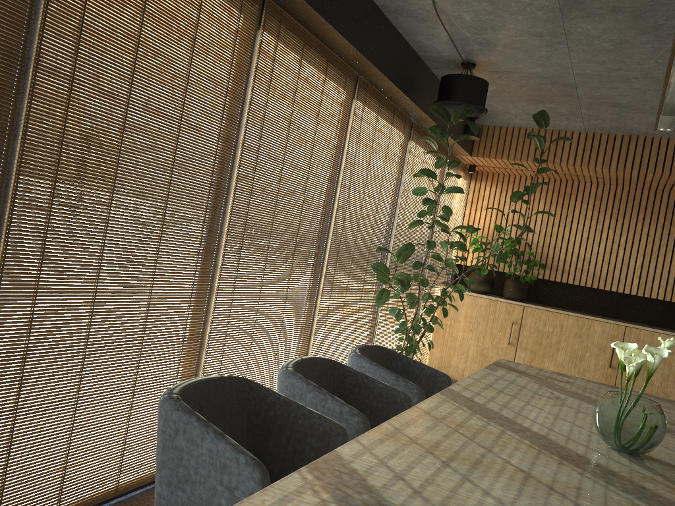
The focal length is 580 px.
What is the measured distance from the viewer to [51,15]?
241 centimetres

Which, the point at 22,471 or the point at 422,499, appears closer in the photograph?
the point at 422,499

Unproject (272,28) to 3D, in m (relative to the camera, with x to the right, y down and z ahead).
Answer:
(-0.42, -1.45, 3.78)

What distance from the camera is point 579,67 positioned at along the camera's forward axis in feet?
16.7

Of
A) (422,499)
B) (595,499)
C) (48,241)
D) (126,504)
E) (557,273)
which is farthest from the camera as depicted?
(557,273)

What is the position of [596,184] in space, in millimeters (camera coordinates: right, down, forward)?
(3586, -943, 8081)

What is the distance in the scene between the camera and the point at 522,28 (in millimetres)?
4491

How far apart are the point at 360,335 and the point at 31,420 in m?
3.72

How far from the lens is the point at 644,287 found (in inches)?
312

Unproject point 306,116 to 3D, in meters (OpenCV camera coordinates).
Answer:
(-0.23, -1.01, 4.33)

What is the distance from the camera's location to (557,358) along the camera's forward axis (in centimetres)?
760

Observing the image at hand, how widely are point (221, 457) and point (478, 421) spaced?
48.3 inches

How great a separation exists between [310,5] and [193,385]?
8.19ft

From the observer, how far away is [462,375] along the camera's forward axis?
26.6ft

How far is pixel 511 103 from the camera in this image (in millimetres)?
6487

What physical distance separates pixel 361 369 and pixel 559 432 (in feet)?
4.60

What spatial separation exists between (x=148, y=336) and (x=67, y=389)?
0.53 m

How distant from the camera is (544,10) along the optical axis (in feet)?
13.5

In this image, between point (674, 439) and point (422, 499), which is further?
point (674, 439)

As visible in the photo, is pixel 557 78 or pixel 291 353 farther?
pixel 557 78

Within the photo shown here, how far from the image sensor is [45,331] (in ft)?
8.66

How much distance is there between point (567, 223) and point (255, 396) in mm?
6676

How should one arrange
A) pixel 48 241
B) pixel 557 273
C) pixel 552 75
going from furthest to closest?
pixel 557 273, pixel 552 75, pixel 48 241
